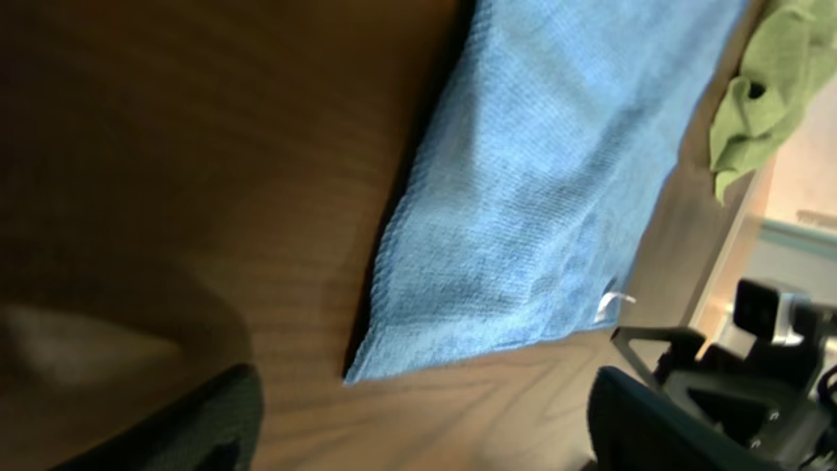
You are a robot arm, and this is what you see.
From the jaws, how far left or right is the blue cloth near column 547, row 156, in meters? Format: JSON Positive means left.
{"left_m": -0.051}
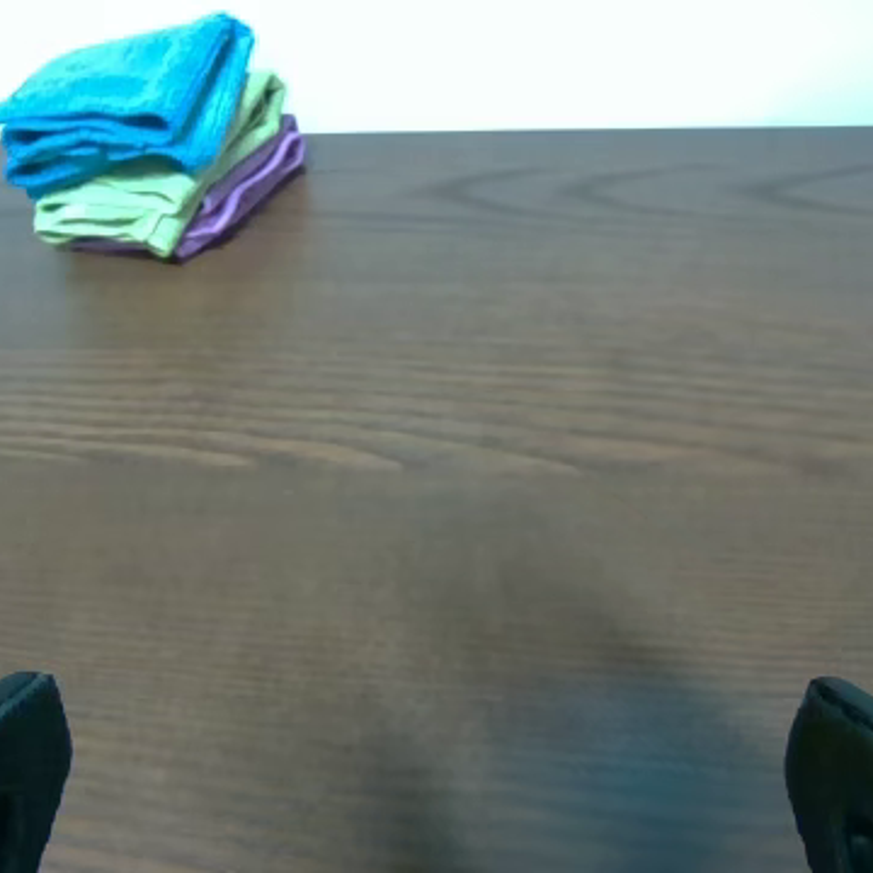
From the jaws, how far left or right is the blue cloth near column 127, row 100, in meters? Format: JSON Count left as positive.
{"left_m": 0.153}
